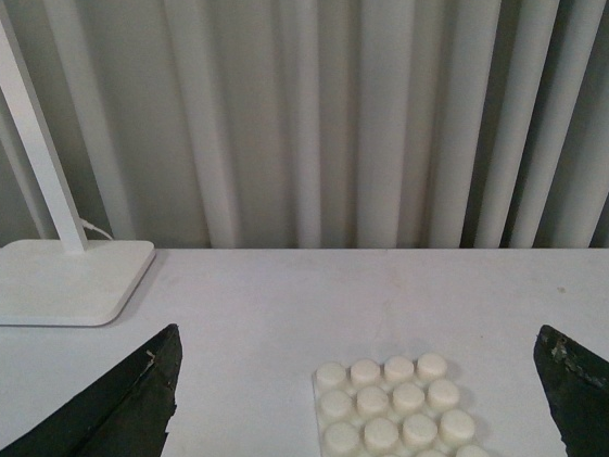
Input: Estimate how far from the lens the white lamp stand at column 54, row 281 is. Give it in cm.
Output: About 51.7 cm
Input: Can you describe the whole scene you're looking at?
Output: I'm looking at a pale tabletop with a cluster of round, cream-coloured pieces set in neat rows near the bottom of the view. A white stand with a flat base and a slanted post is at the left, and a pleated curtain hangs behind the table. My two gripper fingers show at the lower left and right.
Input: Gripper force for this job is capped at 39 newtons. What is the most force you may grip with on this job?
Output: I may grip with at most 39 newtons.
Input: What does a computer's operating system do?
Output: It manages the computer's hardware and lets other programs run on it.
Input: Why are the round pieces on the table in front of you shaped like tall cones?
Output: They aren't cones; they are short, round pieces with flattish tops.
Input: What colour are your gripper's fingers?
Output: My gripper's fingers are black.
